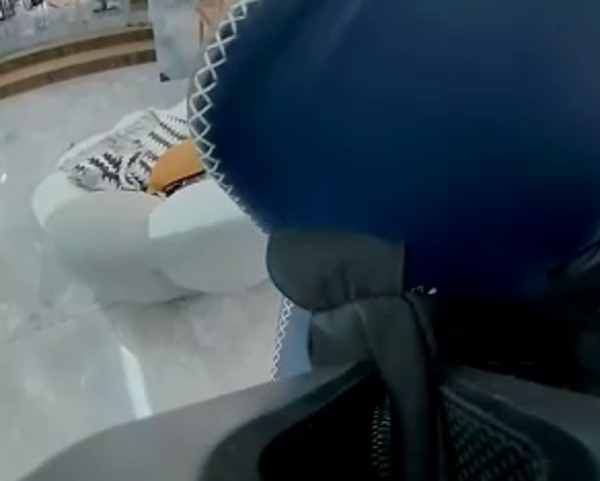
depth reading for the surface at <206, 321> (centimetres) ... 76.4
the surface at <126, 366> camera depth (centimetres) ... 71.2
farther target (the surface at <122, 220>, the surface at <381, 50>) ... surface at <122, 220>
the surface at <157, 272> distance from lens (centimetres) ... 56.7
point-to-point distance the surface at <122, 220>–the surface at <157, 272> (centimetres) ... 10.8
the surface at <381, 50> distance from the surface at <206, 321> (centimetres) ... 73.5
the surface at <280, 68> distance to camera (centimetres) ... 15.2
distance camera to the surface at <364, 81> (centimetres) ... 15.9
